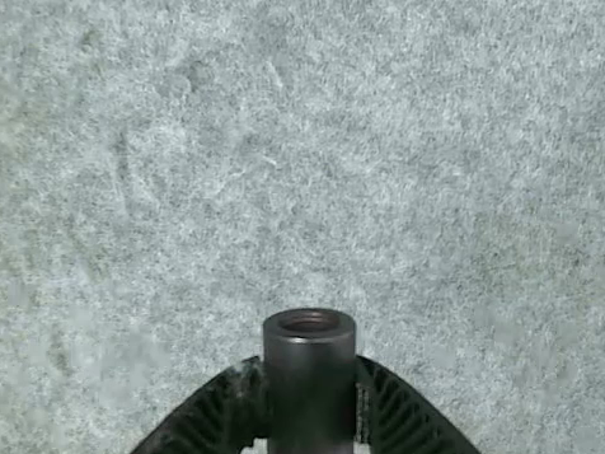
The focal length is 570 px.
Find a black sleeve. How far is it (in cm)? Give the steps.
Position in the image: (309, 401)
Opposite edges: (273, 403), (353, 403)
Apparent size = 353 - 273 = 80 px
True size ≈ 1.8 cm
Distance from the camera = focal length · true size / apparent size = 570 · 1.8 / 80 = 12.8 cm
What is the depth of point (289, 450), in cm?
12.9
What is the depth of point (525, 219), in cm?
21.8
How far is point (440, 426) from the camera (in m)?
0.109
